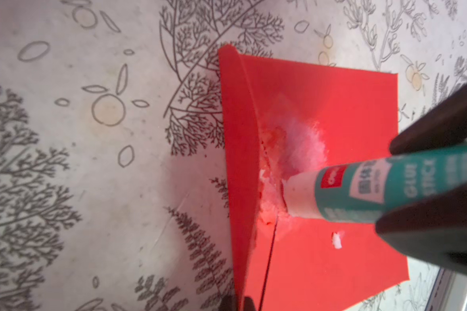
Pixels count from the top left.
[INFO] up-down alignment to the glue stick near (367, 183), tool frame: up by 5.1 cm
[INFO] the glue stick near (367, 183) left/right from fingers: right by 3.2 cm
[INFO] the glue stick near (367, 183) camera distance: 6.9 cm
